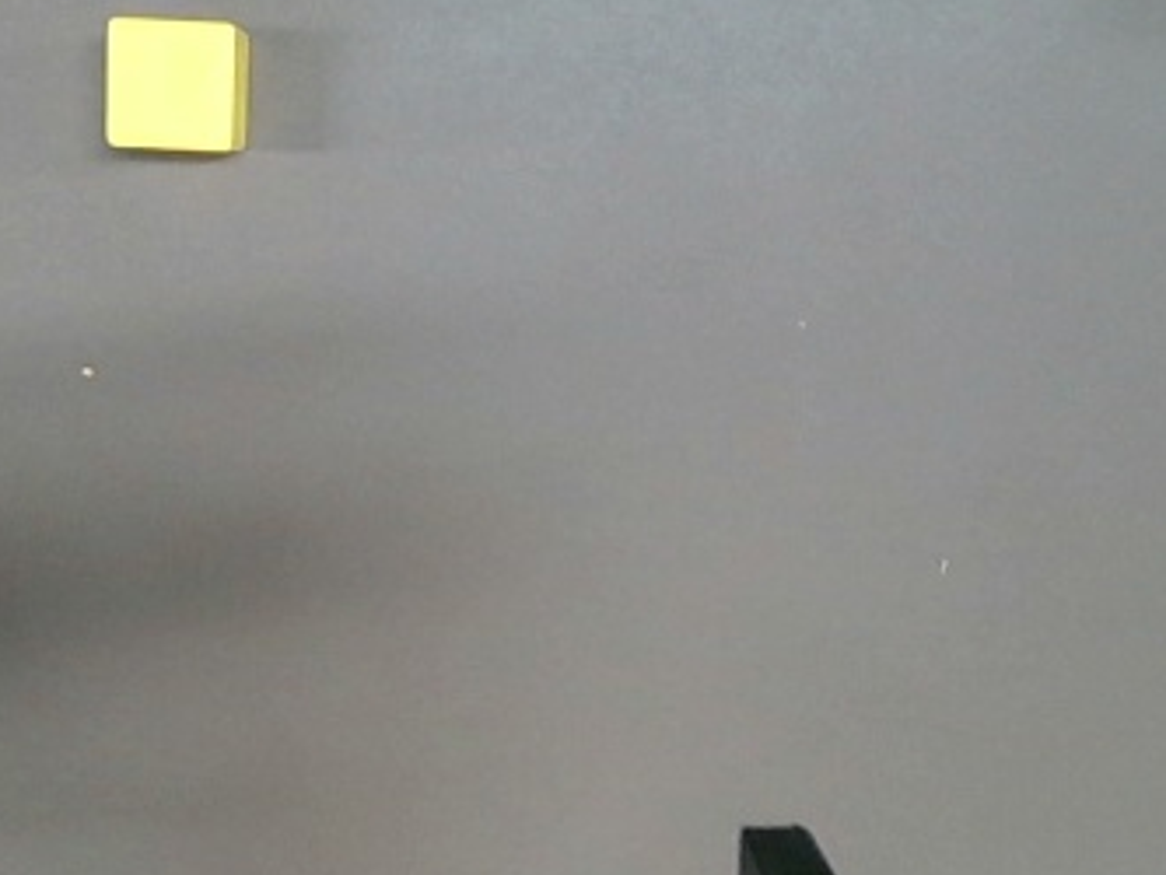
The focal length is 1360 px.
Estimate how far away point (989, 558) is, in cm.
60.2
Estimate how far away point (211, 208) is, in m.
0.583
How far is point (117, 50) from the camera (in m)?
0.520
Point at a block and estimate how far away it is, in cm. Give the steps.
Location: (176, 82)
Opposite edges: (103, 85), (250, 85)
Size in pixels = 250 - 103 = 147 px
True size ~ 5.6 cm
Distance from the camera = focal length * true size / size in pixels = 1360 * 5.6 / 147 = 51.8 cm
